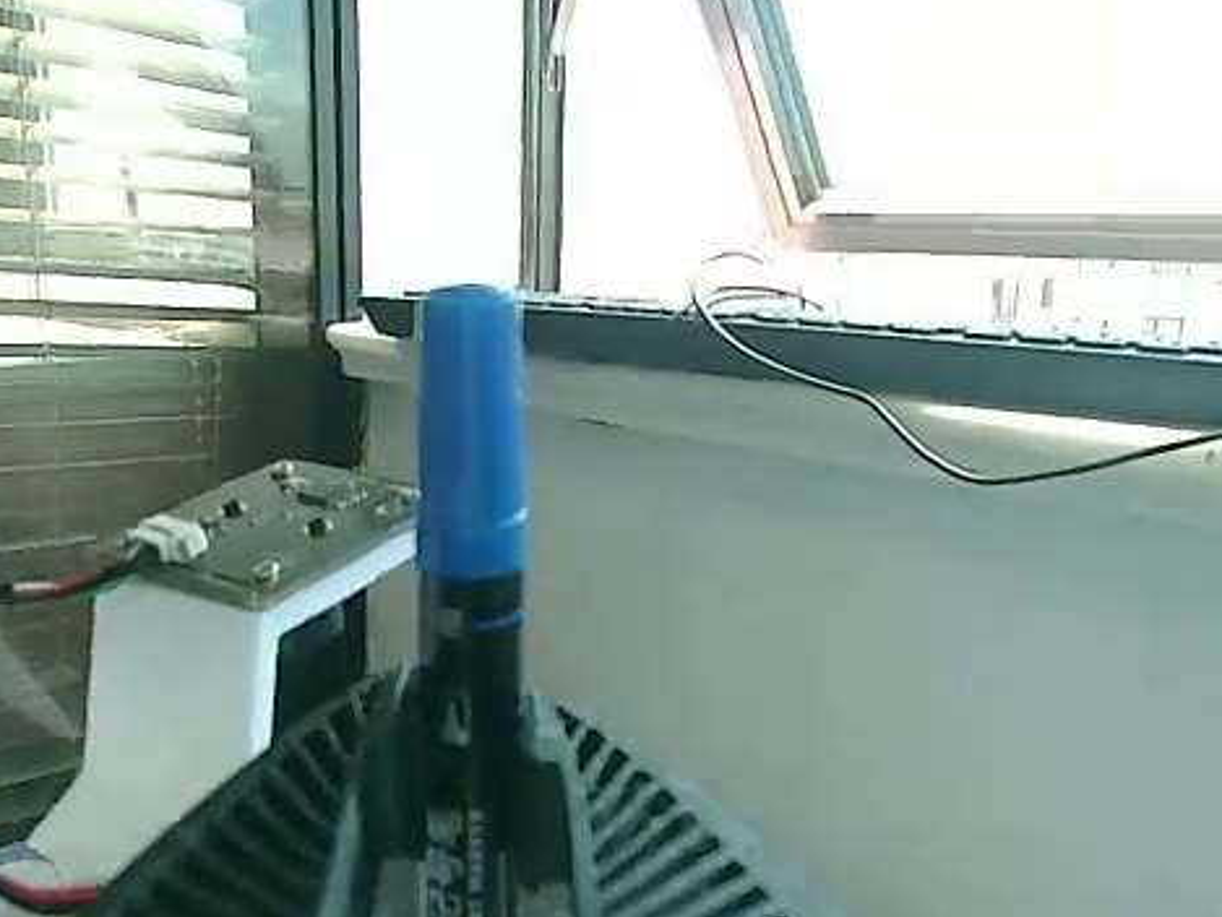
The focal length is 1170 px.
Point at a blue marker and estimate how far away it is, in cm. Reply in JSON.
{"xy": [470, 324], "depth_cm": 11.3}
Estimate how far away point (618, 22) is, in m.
0.891
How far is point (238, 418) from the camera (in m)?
0.731
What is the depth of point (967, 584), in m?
0.473
